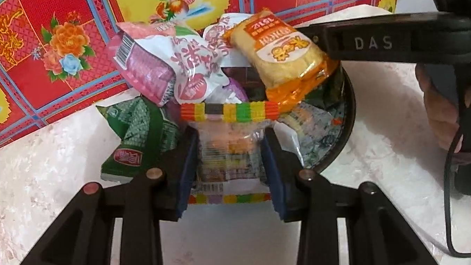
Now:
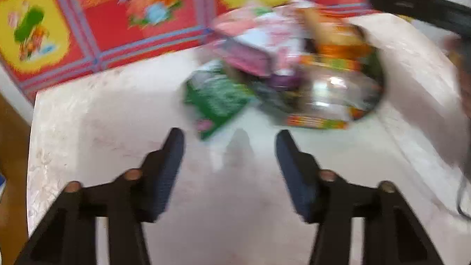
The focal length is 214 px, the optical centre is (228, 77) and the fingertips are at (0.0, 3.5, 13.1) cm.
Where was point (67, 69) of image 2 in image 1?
[15, 126]
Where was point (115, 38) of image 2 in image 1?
[44, 94]
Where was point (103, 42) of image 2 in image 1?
[35, 99]
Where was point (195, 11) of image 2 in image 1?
[108, 55]
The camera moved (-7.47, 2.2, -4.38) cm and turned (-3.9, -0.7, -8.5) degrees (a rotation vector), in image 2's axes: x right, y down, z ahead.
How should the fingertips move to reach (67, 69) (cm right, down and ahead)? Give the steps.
Match in image 1: (15, 126)
Lens distortion: too large to triangulate
Depth by eye ≈ 21.7 cm
Right of the camera ≈ -20.5 cm
Down from the camera ≈ -1.1 cm
Offset = (right, down, depth) - fingertips = (-20.5, -1.1, 21.7) - (0.0, 3.5, 13.1) = (-20.5, -4.6, 8.6) cm
Is that point where the fingertips would close? no
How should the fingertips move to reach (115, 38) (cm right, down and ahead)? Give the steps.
Match in image 1: (44, 94)
Lens distortion: too large to triangulate
Depth by eye ≈ 22.0 cm
Right of the camera ≈ -12.9 cm
Down from the camera ≈ -4.5 cm
Offset = (right, down, depth) - fingertips = (-12.9, -4.5, 22.0) - (0.0, 3.5, 13.1) = (-12.9, -8.0, 8.9) cm
Is that point where the fingertips would close? no
